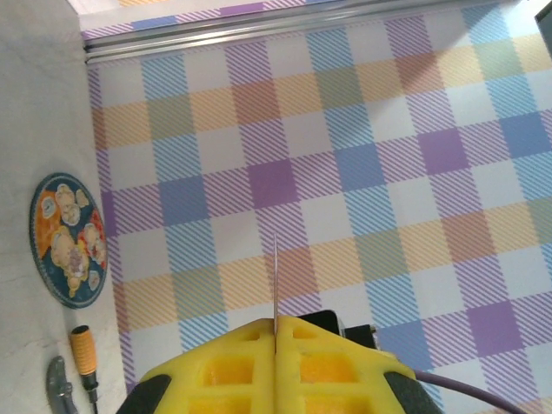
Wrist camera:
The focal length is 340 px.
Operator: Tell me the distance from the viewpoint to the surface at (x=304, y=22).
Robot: 71.4 cm
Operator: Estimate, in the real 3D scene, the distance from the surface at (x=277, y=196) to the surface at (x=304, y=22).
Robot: 37.5 cm
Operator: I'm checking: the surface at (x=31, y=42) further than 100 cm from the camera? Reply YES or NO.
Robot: NO
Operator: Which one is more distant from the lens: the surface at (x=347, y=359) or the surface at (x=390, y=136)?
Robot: the surface at (x=390, y=136)
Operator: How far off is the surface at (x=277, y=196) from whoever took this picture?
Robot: 66.3 cm
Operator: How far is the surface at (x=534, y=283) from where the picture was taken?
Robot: 66.4 cm
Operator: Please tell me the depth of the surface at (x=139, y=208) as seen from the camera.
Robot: 64.7 cm
